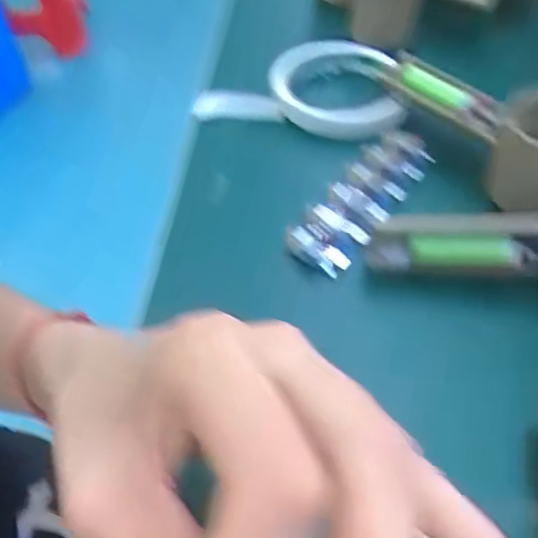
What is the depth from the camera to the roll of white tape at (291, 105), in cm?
37.4
